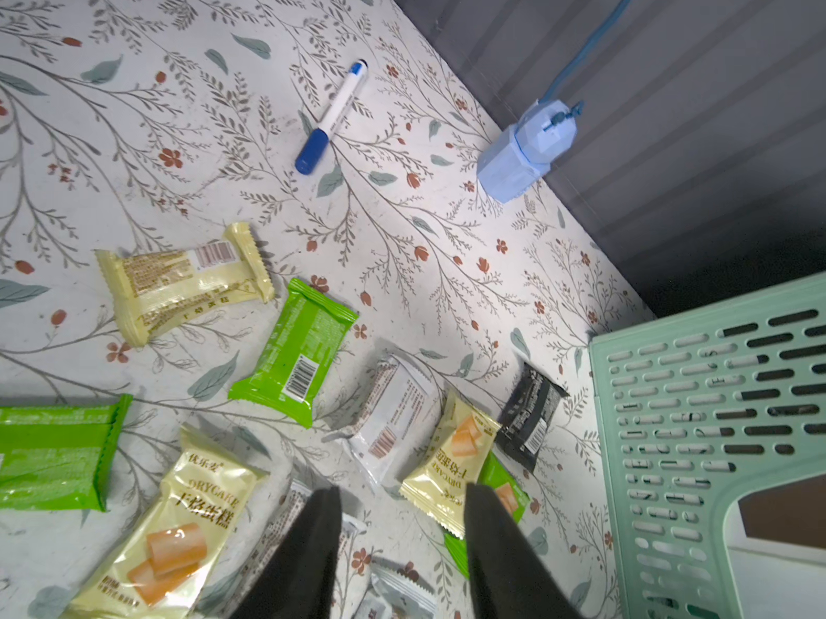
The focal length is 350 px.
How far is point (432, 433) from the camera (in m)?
0.28
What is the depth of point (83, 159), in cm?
22.0
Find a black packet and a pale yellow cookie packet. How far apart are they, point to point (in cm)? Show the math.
Black packet: pixel (526, 416), depth ≈ 30.5 cm
Pale yellow cookie packet: pixel (165, 287), depth ≈ 20.3 cm
Difference across the image ≈ 26.4 cm
Depth difference = 30.5 − 20.3 = 10.2 cm
Total distance = √(difference across the image² + depth difference²) = √(26.4² + 10.2²) = 28.3 cm
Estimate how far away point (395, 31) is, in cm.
41.3
